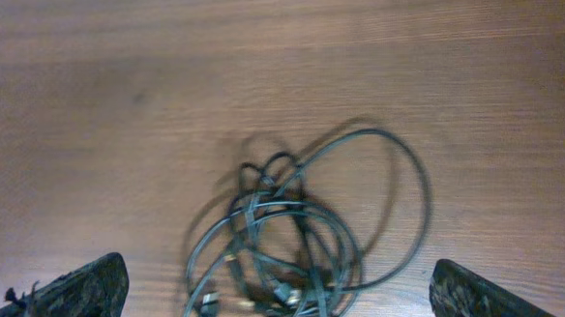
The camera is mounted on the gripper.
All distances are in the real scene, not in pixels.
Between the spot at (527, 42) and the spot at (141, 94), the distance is forty-three centimetres.
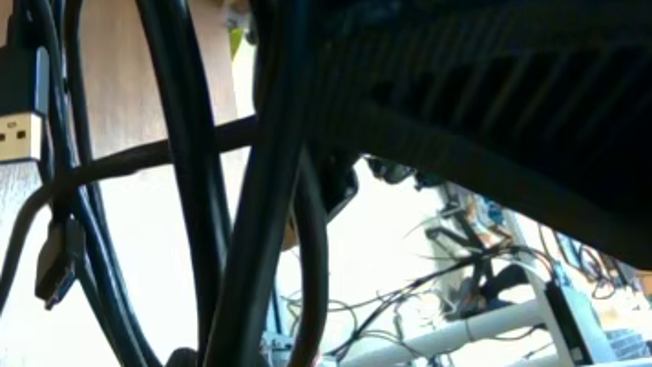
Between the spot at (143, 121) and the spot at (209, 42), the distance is nineteen centimetres.
